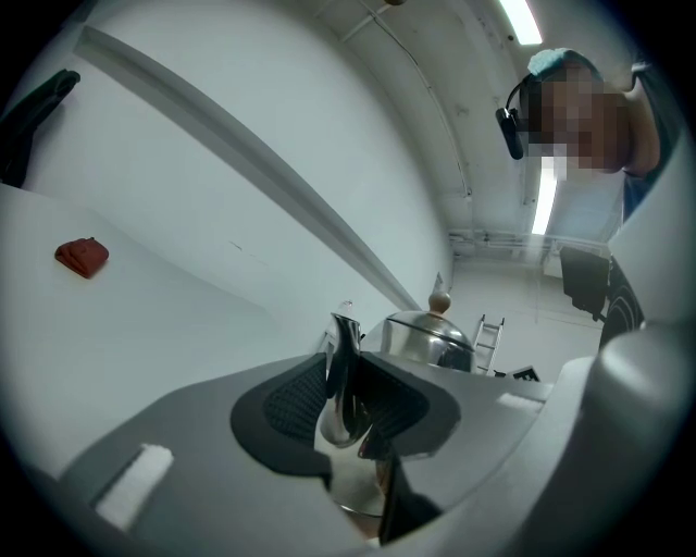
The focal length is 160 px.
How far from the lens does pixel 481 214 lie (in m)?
2.177

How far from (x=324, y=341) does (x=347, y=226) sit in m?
0.898

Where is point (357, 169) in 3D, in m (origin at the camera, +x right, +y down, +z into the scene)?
(0.076, -0.791, 1.073)

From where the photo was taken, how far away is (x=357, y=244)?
1298mm

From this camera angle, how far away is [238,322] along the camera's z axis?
1.662 feet

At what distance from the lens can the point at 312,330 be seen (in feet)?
3.930

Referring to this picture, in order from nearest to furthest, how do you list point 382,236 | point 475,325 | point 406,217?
point 382,236
point 406,217
point 475,325

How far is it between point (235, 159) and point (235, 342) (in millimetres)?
913

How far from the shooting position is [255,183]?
77.5 centimetres

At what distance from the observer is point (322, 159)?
87.6cm

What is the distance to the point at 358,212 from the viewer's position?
114.5 centimetres

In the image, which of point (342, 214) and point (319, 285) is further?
point (319, 285)

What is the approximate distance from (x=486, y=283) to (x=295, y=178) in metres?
3.737

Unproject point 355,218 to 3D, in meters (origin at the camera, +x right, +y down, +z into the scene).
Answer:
(0.058, -0.422, 1.130)

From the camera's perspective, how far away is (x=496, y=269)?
8.925 feet

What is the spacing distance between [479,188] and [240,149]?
2.840 meters

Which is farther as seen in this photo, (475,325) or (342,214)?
(475,325)

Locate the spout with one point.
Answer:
(343, 355)
